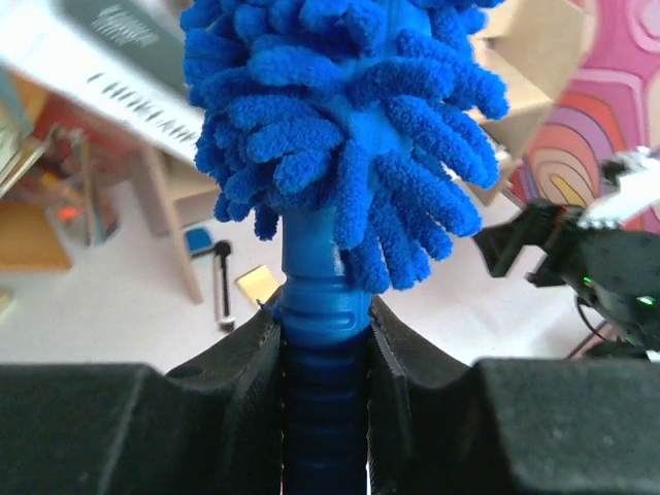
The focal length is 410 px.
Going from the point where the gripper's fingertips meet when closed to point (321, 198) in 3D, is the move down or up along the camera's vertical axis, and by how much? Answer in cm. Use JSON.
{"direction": "up", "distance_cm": 2.9}

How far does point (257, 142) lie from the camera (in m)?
0.08

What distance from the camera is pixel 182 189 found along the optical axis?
431mm

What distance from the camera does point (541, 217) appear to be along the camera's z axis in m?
0.40

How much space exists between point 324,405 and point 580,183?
833 millimetres

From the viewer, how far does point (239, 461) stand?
6.3cm

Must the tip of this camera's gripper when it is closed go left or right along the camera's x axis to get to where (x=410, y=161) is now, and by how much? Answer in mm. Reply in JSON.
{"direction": "right", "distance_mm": 20}

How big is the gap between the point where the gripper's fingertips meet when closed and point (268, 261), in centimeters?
54.1

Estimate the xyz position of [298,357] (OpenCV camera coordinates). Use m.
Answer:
(-0.008, 0.028, 0.103)

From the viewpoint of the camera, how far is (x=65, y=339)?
56.8 cm

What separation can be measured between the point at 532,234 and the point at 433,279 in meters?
0.29

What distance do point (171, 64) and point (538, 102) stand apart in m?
0.54

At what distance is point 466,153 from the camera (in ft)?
0.28

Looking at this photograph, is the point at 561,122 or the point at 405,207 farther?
the point at 561,122

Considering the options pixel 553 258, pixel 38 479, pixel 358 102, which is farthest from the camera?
pixel 553 258

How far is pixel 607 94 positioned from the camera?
658mm

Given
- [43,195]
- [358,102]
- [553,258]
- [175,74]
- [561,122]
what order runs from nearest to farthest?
[358,102]
[175,74]
[553,258]
[43,195]
[561,122]

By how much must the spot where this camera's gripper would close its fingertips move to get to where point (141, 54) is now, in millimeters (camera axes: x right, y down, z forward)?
(-123, -145, 116)

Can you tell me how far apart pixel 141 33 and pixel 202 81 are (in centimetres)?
21.0

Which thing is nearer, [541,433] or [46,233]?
[541,433]

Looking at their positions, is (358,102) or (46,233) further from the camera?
(46,233)

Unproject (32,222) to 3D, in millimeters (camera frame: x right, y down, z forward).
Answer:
(-480, -40, 646)

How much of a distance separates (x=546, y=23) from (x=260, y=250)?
0.55 meters

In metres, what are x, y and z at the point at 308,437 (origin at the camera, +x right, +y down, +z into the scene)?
(-0.005, 0.048, 0.101)

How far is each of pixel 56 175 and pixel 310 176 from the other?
2.061 feet

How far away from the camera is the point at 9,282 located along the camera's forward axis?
60.9 centimetres

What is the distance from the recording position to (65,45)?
240 mm
